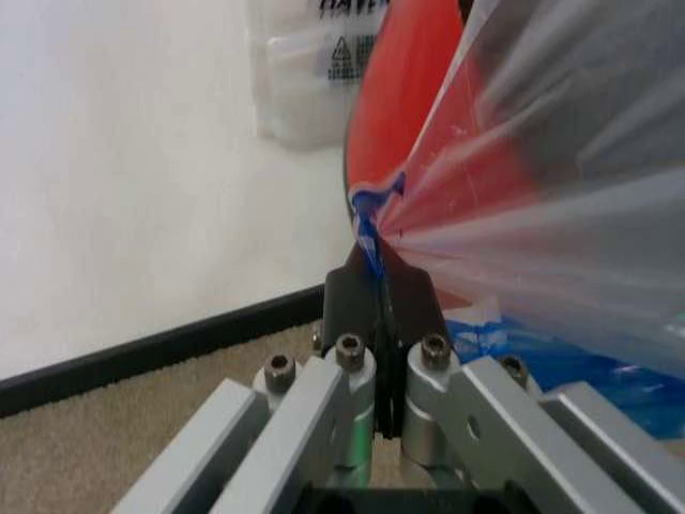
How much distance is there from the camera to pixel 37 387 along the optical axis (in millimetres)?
464

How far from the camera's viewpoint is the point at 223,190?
1.349ft

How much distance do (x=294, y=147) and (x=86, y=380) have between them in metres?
0.38

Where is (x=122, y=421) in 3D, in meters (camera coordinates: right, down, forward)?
(-0.295, 0.163, 0.461)

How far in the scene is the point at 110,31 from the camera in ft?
1.02

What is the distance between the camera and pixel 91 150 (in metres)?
0.35

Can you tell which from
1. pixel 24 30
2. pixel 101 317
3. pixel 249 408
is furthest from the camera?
pixel 101 317

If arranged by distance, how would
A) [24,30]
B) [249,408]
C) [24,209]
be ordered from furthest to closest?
[24,209] → [24,30] → [249,408]

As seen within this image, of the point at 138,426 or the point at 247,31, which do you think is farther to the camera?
the point at 138,426

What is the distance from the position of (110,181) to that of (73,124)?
52mm

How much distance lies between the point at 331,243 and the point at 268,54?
20.8 centimetres

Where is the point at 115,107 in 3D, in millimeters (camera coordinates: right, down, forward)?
(-225, -113, 341)

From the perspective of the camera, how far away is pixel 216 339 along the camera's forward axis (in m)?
0.51

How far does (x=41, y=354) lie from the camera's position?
1.476ft

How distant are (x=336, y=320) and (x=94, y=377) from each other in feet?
1.72

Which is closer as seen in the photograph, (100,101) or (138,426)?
(100,101)

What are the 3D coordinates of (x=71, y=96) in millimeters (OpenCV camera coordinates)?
(-258, -116, 326)

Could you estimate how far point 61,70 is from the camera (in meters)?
0.32

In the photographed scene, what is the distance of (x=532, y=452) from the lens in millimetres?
57

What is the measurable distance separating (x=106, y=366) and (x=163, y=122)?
0.939 feet

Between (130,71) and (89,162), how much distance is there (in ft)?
0.29

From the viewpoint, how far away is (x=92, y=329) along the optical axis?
1.483ft

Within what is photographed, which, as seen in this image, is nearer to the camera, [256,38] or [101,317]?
[256,38]
